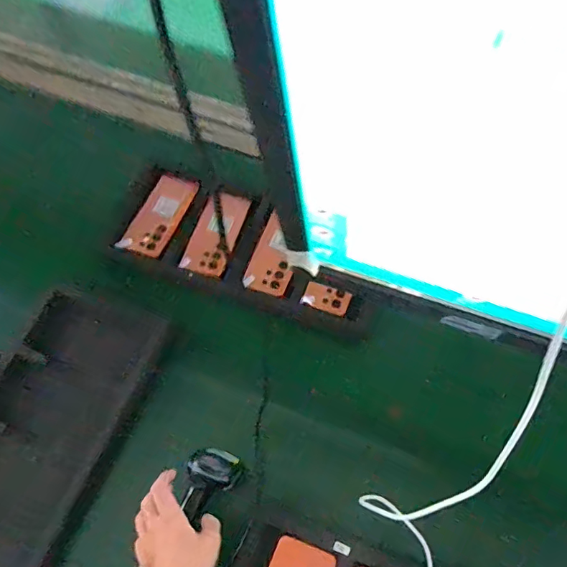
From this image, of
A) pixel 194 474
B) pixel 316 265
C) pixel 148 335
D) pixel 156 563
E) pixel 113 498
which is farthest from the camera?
pixel 148 335

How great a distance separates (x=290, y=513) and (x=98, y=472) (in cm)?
30.5

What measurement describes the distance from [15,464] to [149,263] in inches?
15.15

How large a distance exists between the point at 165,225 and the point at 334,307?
35.3cm

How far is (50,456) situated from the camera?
0.752 meters

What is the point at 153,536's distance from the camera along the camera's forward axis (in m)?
0.531

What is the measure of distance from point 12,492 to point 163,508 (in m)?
0.328

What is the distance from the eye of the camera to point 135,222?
93.7 centimetres

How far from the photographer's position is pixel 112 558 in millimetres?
709

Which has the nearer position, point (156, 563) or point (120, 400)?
point (156, 563)

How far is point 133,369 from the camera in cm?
80.4

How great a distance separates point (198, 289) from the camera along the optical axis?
33.74 inches

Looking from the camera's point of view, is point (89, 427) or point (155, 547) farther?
point (89, 427)

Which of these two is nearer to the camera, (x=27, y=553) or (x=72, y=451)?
(x=27, y=553)

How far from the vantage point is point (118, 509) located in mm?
737

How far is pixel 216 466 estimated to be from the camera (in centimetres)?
66.7

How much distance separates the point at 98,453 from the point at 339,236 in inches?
25.08

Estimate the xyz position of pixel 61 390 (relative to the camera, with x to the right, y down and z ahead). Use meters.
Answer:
(-0.366, 0.181, 0.811)

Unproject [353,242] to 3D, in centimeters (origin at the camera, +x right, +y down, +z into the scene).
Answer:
(4.5, -2.4, 30.7)

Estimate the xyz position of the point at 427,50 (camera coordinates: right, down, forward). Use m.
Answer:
(0.064, -0.101, 0.221)

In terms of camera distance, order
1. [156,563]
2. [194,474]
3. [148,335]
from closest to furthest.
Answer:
[156,563] < [194,474] < [148,335]

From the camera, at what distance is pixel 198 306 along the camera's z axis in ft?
2.805

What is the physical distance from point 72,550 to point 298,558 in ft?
1.156
